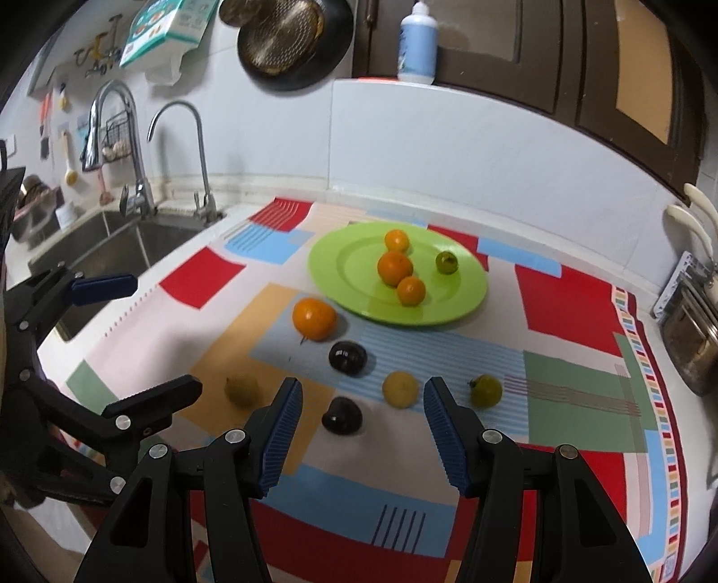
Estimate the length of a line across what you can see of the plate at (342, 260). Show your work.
Actual size ≈ 21.3 cm
Opposite edges: (308, 261), (487, 286)
Apparent size = √((487 - 308)² + (286 - 261)²) = 181 px
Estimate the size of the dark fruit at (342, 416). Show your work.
Actual size ≈ 2.5 cm
Opposite edges: (328, 408), (360, 427)
Apparent size = √((360 - 328)² + (427 - 408)²) = 37 px
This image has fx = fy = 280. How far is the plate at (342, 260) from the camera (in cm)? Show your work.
Depth = focal length × actual size / apparent size = 280 × 21.3 / 181 = 33.0 cm
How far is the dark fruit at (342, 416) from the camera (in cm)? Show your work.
Depth = focal length × actual size / apparent size = 280 × 2.5 / 37 = 18.9 cm
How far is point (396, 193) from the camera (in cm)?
43.1
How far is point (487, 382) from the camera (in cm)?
19.7
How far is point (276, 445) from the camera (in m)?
0.081
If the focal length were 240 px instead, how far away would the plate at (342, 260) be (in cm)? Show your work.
Depth = focal length × actual size / apparent size = 240 × 21.3 / 181 = 28.2 cm
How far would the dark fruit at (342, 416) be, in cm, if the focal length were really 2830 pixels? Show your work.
Depth = focal length × actual size / apparent size = 2830 × 2.5 / 37 = 191.2 cm
